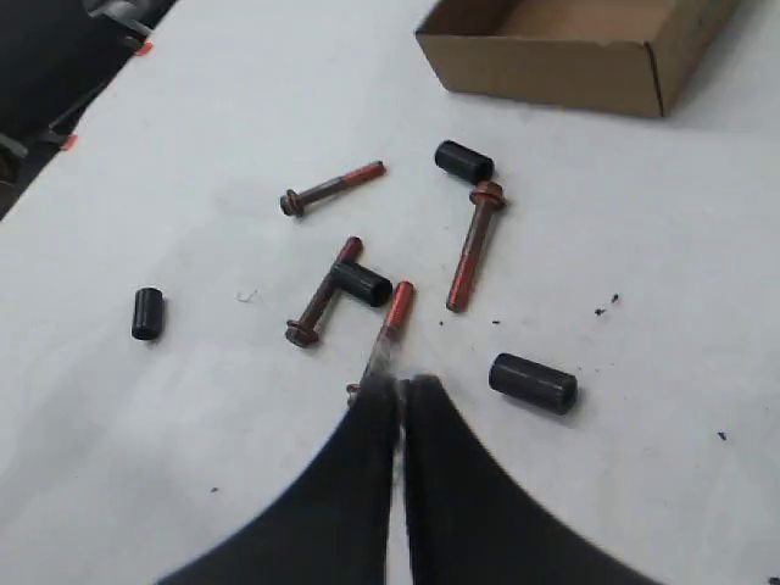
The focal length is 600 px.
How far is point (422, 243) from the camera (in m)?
0.350
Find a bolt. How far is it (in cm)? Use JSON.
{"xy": [393, 311], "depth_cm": 32.3}
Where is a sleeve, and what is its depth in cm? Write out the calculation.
Pixel: (533, 384)
Edge pixels: (492, 367), (576, 399)
Apparent size = √((576 − 492)² + (399 − 367)²) = 90 px
True size ≈ 3.8 cm
Distance from the camera = focal length × true size / apparent size = 600 × 3.8 / 90 = 25.3 cm
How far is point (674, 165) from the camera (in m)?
0.302
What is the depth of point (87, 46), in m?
1.391
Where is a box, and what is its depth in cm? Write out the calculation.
Pixel: (549, 62)
Edge pixels: (427, 59), (701, 59)
Apparent size = 701 − 427 = 274 px
True size ≈ 15.8 cm
Distance from the camera = focal length × true size / apparent size = 600 × 15.8 / 274 = 34.6 cm
